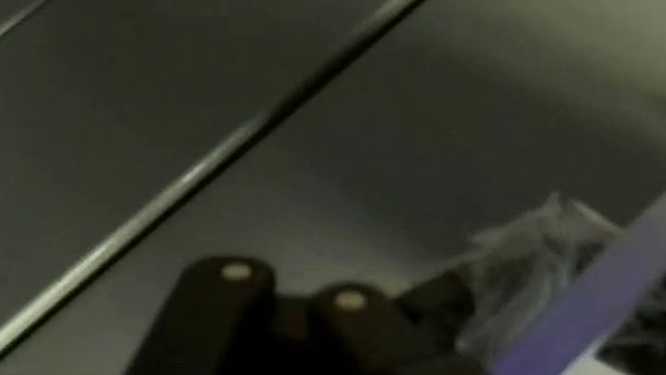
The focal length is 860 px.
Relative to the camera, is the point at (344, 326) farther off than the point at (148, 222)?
No
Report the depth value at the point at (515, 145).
7.7 inches
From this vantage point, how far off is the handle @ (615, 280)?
5.3 inches
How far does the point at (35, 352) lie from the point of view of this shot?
8.1 inches
